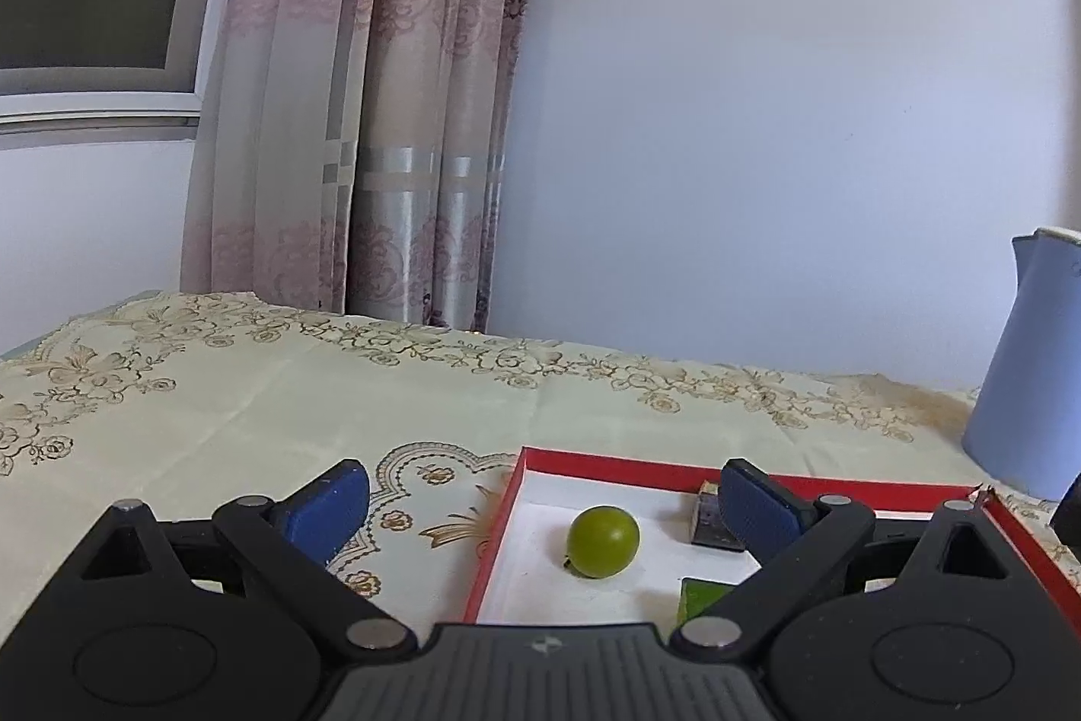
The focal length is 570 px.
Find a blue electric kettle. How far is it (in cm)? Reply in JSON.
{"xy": [1021, 446], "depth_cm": 36.3}
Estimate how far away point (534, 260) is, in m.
1.271
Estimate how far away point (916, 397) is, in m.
0.543
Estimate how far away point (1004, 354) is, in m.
0.398
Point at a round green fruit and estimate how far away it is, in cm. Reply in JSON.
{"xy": [602, 539], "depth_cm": 24.6}
